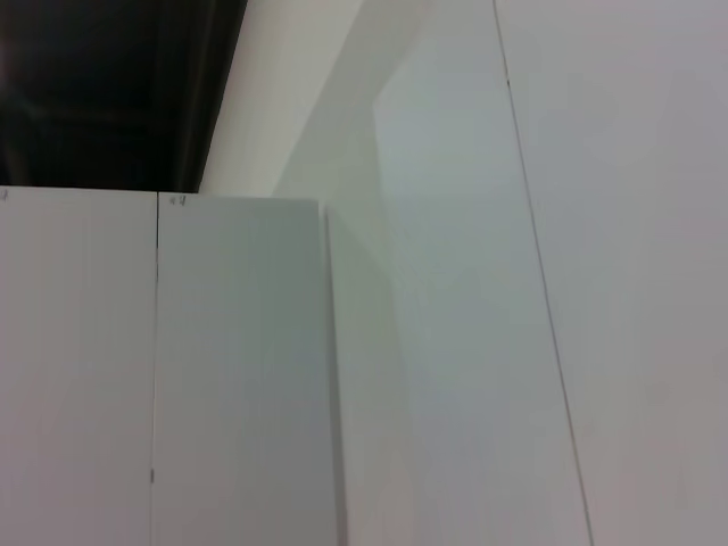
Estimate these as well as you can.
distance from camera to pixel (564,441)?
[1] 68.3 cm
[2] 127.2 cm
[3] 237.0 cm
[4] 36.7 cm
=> 1
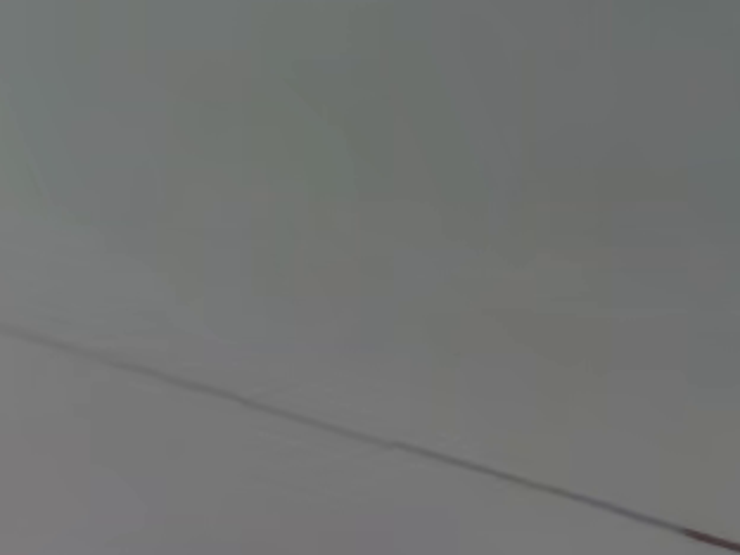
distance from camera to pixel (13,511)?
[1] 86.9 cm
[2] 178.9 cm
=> 1
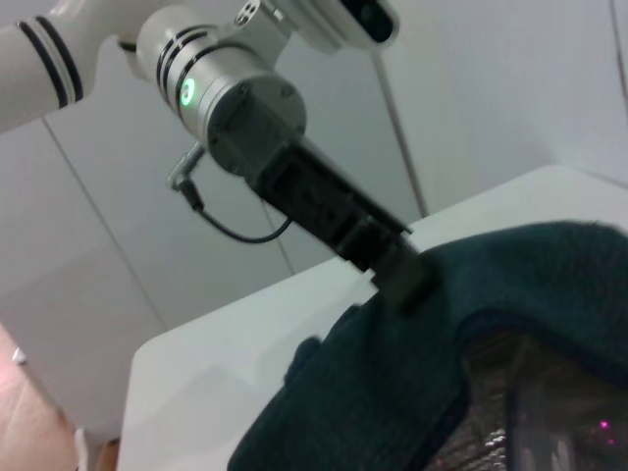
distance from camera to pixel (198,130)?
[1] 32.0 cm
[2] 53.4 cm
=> 1
